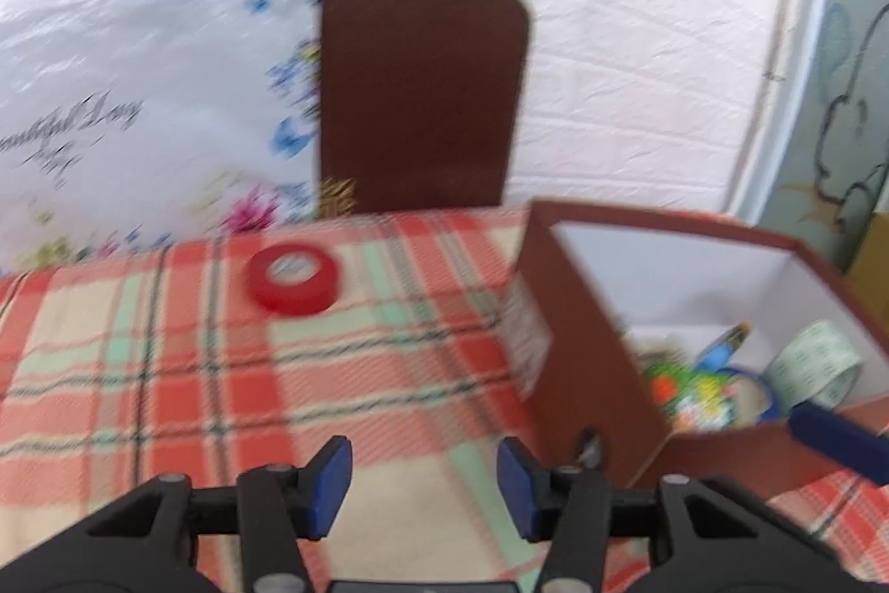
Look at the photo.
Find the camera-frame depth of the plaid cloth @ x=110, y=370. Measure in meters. 0.268 meters
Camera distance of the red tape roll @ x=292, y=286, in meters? 0.333 meters
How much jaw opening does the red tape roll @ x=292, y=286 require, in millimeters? 71 millimeters
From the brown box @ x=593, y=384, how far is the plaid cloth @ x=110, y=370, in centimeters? 28.5 centimeters
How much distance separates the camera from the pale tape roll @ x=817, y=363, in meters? 0.248 meters
